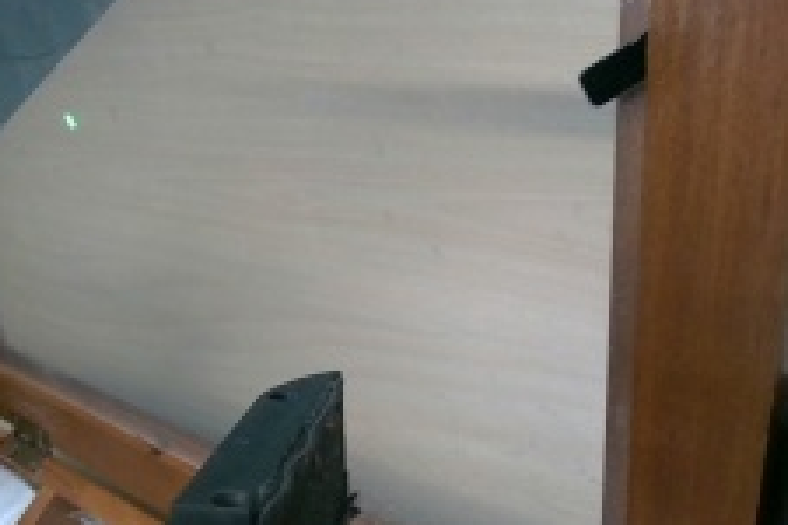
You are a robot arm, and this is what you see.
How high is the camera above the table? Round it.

19 centimeters

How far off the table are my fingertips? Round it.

10 centimeters

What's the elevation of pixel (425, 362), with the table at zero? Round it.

0 centimeters

